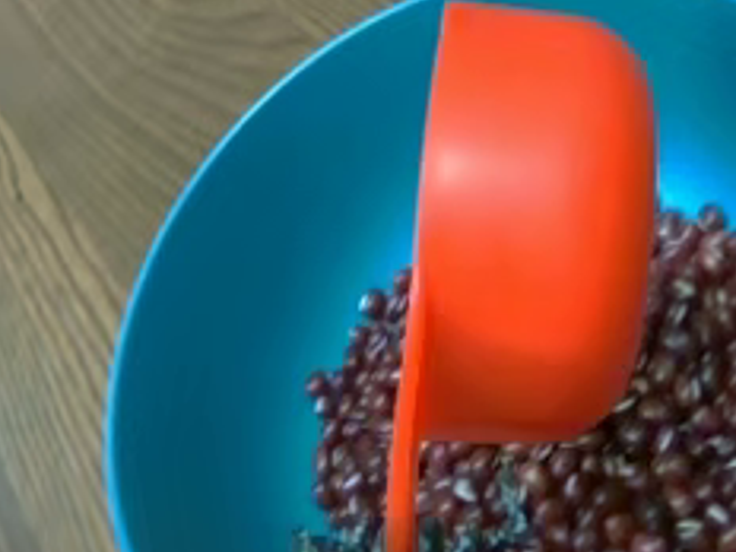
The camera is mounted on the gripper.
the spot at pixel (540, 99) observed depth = 12.3cm.
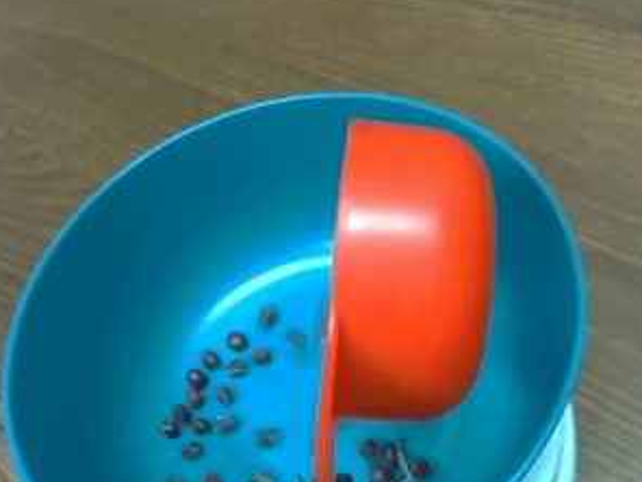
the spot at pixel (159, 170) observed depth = 25.2cm.
